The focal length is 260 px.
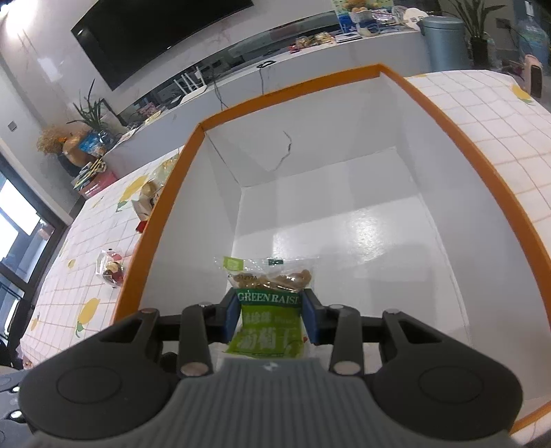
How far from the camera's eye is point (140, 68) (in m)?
1.350

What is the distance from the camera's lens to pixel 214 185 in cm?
27.0

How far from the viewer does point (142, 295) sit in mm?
144

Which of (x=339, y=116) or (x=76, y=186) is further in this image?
(x=76, y=186)

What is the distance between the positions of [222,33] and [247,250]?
5.281ft

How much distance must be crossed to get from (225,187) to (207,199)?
0.160 feet

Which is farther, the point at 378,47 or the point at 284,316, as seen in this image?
the point at 378,47

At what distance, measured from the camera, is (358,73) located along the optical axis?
0.223m

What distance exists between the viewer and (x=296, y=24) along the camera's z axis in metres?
1.249

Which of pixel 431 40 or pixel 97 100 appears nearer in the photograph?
pixel 431 40

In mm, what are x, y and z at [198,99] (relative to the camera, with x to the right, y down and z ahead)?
(-459, -755, 1395)

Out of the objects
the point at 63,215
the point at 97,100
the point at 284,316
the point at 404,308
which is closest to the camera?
the point at 284,316

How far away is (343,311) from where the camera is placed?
9.1 centimetres

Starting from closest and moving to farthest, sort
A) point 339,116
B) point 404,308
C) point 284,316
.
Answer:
point 284,316 < point 404,308 < point 339,116

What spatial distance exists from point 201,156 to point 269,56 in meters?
1.498

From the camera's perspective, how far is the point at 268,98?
0.249 m

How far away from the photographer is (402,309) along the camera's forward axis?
0.562 feet

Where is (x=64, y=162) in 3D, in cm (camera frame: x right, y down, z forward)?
(-197.9, -60.4, 180.4)

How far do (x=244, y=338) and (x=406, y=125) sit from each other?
0.228m

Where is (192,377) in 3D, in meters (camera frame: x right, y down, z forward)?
(-0.020, 0.036, 0.052)

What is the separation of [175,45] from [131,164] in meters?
0.966

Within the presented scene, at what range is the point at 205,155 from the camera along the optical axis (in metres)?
0.266

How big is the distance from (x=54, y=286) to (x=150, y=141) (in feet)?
4.643
